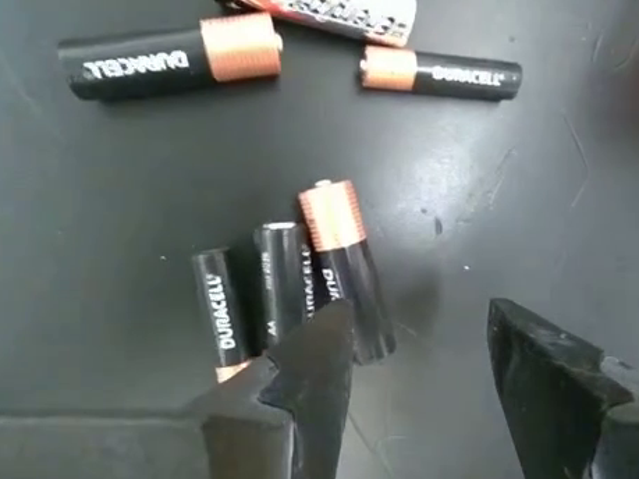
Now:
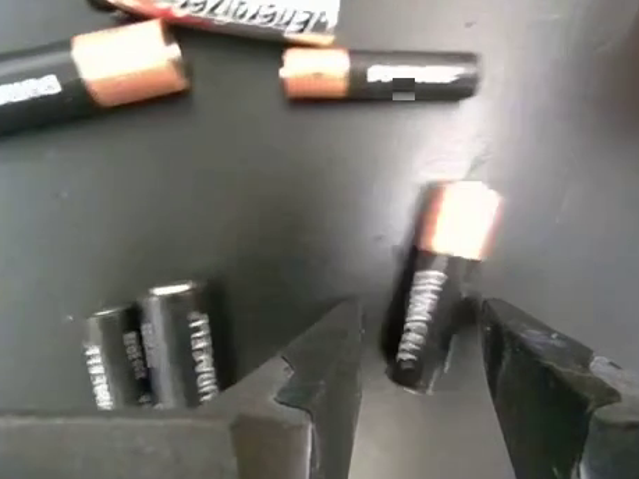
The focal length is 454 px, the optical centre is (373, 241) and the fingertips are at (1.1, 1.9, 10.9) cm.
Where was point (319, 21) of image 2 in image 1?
[399, 26]
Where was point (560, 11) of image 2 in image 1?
[587, 35]
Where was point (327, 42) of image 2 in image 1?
[402, 44]
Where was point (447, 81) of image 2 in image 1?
[497, 85]
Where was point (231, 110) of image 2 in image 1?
[314, 93]
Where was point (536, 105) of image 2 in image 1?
[561, 111]
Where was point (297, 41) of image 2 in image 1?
[378, 40]
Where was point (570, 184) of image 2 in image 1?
[583, 181]
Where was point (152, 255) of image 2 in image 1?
[244, 208]
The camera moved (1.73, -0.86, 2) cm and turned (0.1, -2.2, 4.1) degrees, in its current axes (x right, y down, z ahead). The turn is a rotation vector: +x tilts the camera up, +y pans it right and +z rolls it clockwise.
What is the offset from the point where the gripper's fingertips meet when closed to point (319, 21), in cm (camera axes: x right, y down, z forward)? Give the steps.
In image 1: (399, 26)
Lens distortion: small
With the camera's turn undone = (399, 26) rotated by (-0.1, 2.2, -4.1) degrees = (401, 25)
Disparity in x = 401 - 319 = 82 px
Pixels from centre = 401 - 373 = 28 px
Depth = (focal length * move right - pixels from centre * move ahead) / disparity = (454 * 1.73 - 28 * 2) / 82 = (785.42 - 56) / 82 = 729.42 / 82 = 8.9 cm
Right of the camera = (x - centre x) * depth / focal length = (319 - 373) * 8.9 / 454 = -1.1 cm
Down from the camera = (y - centre y) * depth / focal length = (21 - 241) * 8.9 / 454 = -4.3 cm
Offset = (right, down, depth) - fingertips = (-1.1, -4.3, 8.9) - (1.1, 1.9, 10.9) = (-2.2, -6.2, -2.0) cm
Would closing now pinch that exact spot? no
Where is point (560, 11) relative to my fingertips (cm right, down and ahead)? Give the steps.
In image 1: (587, 35)
Lens distortion: small
With the camera's turn undone = (587, 35) rotated by (-0.1, 2.2, -4.1) degrees = (593, 16)
Disparity in x = 593 - 560 = 33 px
Pixels from centre = 593 - 373 = 220 px
Depth = (focal length * move right - pixels from centre * move ahead) / disparity = (454 * 1.73 - 220 * 2) / 33 = (785.42 - 440) / 33 = 345.42 / 33 = 10.5 cm
Right of the camera = (x - centre x) * depth / focal length = (560 - 373) * 10.5 / 454 = 4.3 cm
Down from the camera = (y - centre y) * depth / focal length = (11 - 241) * 10.5 / 454 = -5.3 cm
Offset = (right, down, depth) - fingertips = (4.3, -5.3, 10.5) - (1.1, 1.9, 10.9) = (3.2, -7.2, -0.4) cm
Would closing now pinch that exact spot? no
